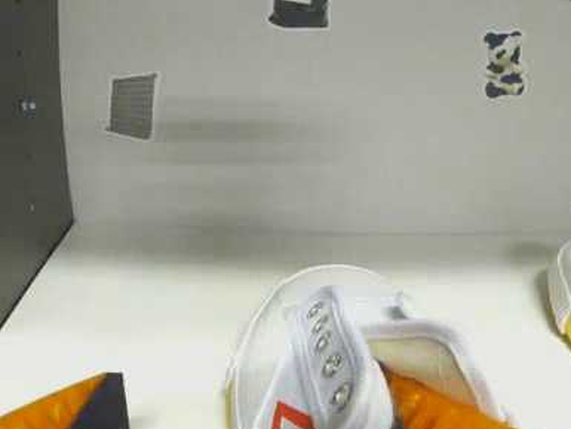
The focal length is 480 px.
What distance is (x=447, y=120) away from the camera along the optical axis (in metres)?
0.31

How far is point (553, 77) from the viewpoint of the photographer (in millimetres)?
296

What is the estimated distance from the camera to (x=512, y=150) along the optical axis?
326 mm

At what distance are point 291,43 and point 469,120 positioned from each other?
0.14m

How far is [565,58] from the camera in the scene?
288mm

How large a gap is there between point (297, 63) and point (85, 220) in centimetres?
19.9

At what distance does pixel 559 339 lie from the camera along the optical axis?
243 millimetres

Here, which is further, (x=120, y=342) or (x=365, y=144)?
(x=365, y=144)

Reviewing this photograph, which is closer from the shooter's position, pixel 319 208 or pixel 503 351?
pixel 503 351

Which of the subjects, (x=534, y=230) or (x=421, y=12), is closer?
(x=421, y=12)

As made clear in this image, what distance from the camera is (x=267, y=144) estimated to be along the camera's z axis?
309 mm

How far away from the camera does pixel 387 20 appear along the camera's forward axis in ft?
0.88

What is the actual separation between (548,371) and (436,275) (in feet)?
0.37

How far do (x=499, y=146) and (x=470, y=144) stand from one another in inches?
0.96

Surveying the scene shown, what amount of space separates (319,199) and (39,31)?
0.732 ft

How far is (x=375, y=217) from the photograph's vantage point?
34.6cm

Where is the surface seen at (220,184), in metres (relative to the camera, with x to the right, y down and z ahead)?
(-0.045, -0.023, 0.323)

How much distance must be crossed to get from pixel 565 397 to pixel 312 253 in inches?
7.74

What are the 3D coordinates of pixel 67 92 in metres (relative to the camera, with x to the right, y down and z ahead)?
(-0.142, -0.088, 0.277)

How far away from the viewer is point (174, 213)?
0.33m

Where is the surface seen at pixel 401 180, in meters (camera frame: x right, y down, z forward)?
(0.083, -0.026, 0.331)
